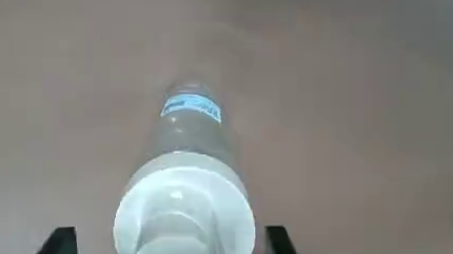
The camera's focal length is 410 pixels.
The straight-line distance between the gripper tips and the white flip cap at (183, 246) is 23 mm.
